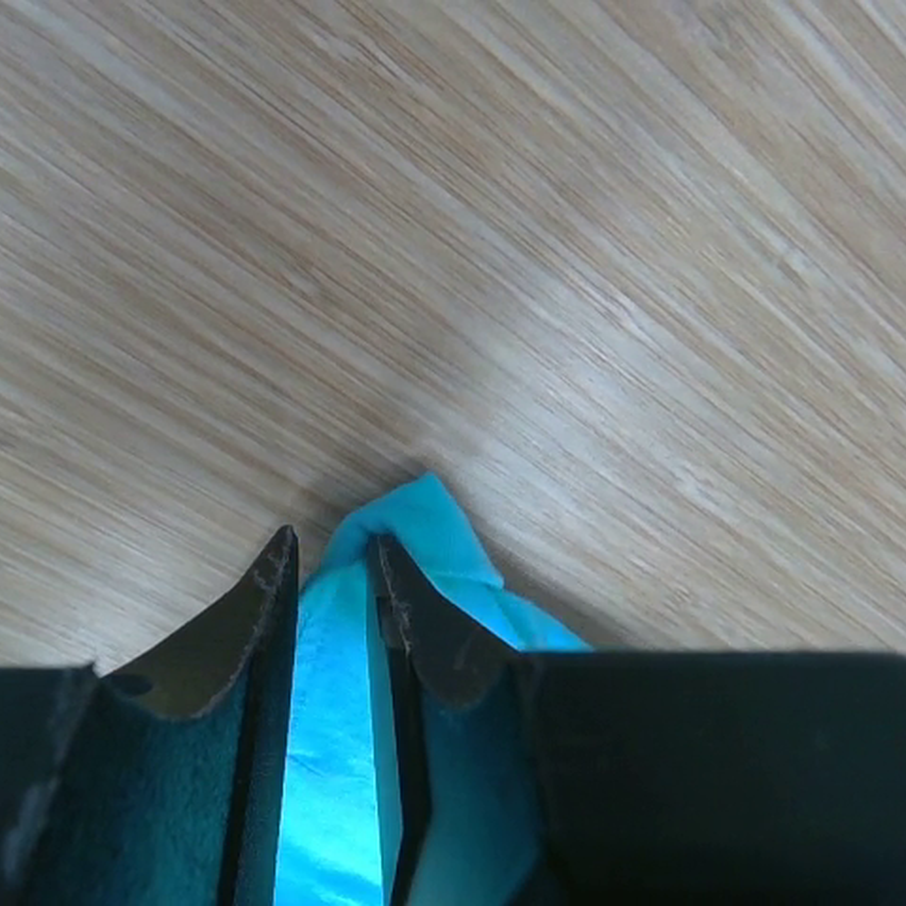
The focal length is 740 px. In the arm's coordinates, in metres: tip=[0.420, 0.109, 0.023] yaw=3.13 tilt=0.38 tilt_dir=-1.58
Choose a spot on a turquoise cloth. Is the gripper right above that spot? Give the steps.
Turquoise cloth: at (327, 867)
Spot straight below the gripper: (336, 522)
Gap right in the image ~ -0.003 m
Gap up in the image ~ -0.106 m
Image right, in the arm's axes = (cos(yaw), sin(yaw)) = (cos(3.13), sin(3.13)) = (-1.000, 0.012)
Image up, in the arm's axes = (-sin(yaw), cos(yaw)) = (-0.012, -1.000)
Move = gap right * image right + gap up * image up = -0.003 * (-1.000, 0.012) + (-0.106) * (-0.012, -1.000) = (0.004, 0.106) m
New position = tip + move = (0.420, 0.109) + (0.004, 0.106) = (0.424, 0.215) m
Length of the move = sqrt(0.004**2 + 0.106**2) = 0.106 m
Lined up (within 0.02 m)? 0.106 >= 0.02, so no
